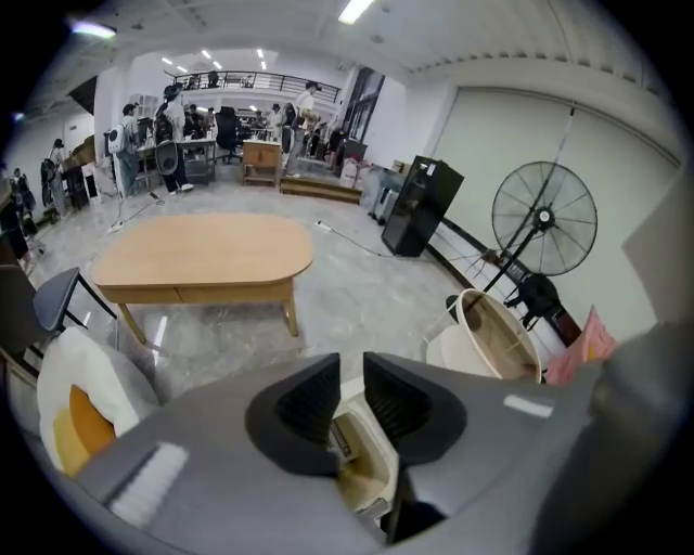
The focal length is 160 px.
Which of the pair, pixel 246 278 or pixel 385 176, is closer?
pixel 246 278

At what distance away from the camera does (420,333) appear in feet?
3.49

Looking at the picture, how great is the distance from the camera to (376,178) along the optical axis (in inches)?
93.84

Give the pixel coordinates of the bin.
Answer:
(365, 461)

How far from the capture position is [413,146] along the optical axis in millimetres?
2252

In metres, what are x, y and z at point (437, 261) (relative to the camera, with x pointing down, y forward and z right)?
(-0.204, 2.075, 1.188)

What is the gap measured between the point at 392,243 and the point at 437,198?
26.80 inches

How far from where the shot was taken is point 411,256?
188.8 centimetres

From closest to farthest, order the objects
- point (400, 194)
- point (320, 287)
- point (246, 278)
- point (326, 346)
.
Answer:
point (246, 278) → point (326, 346) → point (320, 287) → point (400, 194)

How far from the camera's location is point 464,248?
1.85m

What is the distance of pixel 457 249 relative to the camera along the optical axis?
1.86m

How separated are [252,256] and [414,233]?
1587mm

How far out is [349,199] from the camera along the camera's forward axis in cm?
288.6

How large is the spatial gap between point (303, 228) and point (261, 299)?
0.40 meters

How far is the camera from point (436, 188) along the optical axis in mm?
1330

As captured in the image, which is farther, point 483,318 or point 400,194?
point 400,194

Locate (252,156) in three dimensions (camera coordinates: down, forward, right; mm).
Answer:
(-1907, 2002, -1562)

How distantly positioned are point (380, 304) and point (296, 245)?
0.77 meters
